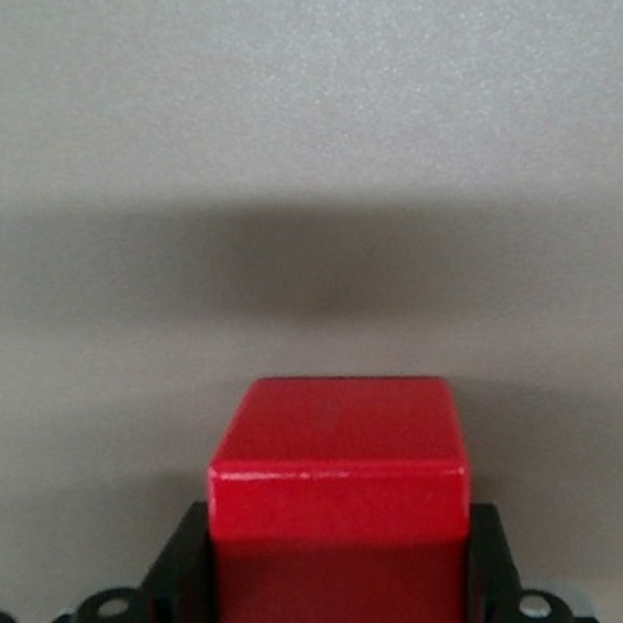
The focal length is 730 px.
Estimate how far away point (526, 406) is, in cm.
18.4
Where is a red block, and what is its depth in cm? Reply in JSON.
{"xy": [337, 476], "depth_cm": 13.4}
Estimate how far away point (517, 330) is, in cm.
18.0
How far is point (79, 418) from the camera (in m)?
0.181
